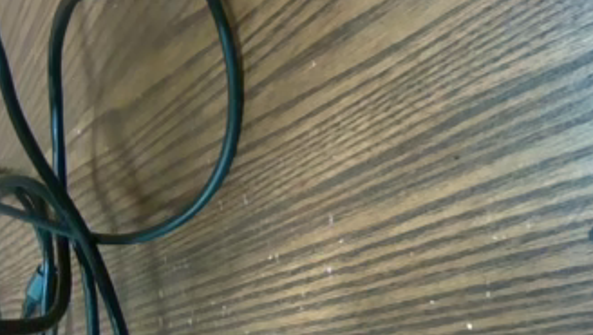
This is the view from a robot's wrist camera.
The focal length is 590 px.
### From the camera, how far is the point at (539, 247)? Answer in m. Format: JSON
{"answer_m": 0.117}

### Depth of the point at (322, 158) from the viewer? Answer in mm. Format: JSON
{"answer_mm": 158}

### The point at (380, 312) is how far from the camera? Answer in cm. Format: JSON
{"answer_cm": 14.6}

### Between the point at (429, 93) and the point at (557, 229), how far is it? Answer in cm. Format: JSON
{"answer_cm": 4.1}

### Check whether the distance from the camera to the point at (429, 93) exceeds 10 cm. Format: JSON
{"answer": true}

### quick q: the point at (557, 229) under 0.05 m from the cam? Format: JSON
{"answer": false}

